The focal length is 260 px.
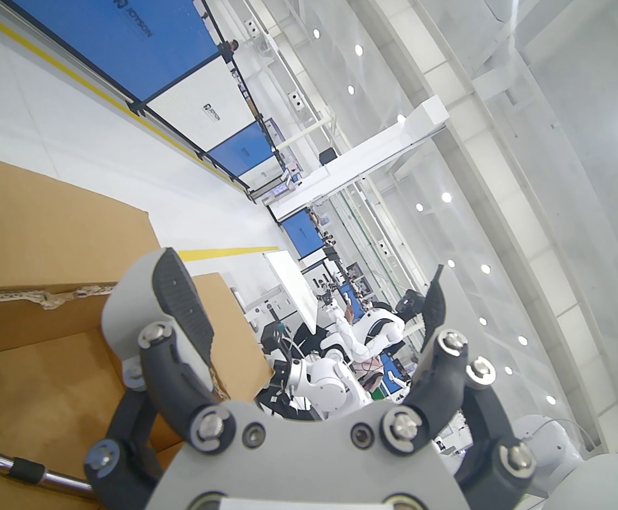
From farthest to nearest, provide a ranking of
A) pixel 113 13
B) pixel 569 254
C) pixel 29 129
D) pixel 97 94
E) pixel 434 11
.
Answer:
pixel 569 254
pixel 434 11
pixel 97 94
pixel 113 13
pixel 29 129

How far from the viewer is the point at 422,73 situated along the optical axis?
20.942 feet

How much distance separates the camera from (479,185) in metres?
7.349

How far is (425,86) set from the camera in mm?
6570

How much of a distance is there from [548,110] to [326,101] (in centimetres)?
620.5

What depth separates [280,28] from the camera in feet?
26.498

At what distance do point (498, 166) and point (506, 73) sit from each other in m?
2.364

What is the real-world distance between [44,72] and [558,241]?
10.695 m

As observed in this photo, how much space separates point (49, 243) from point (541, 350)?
11785 millimetres

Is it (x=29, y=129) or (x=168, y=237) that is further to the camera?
(x=168, y=237)

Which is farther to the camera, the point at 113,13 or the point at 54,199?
the point at 113,13

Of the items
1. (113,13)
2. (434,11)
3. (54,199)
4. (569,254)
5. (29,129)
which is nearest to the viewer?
(54,199)

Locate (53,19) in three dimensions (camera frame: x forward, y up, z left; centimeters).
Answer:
(149.0, 155.5, 169.0)

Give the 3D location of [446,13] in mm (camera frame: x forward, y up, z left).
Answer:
(6016, 6119, -3463)

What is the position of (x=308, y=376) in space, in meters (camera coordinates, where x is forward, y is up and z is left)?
(0.591, -0.281, 0.000)

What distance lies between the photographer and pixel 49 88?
1489 millimetres

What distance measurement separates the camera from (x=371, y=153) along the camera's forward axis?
718.4 centimetres

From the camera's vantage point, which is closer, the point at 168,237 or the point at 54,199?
the point at 54,199

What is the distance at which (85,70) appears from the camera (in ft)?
6.478

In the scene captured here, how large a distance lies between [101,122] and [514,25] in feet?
26.933

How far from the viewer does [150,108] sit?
267.0 cm

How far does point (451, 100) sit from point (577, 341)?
27.503 feet

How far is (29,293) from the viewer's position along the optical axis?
20.7 centimetres
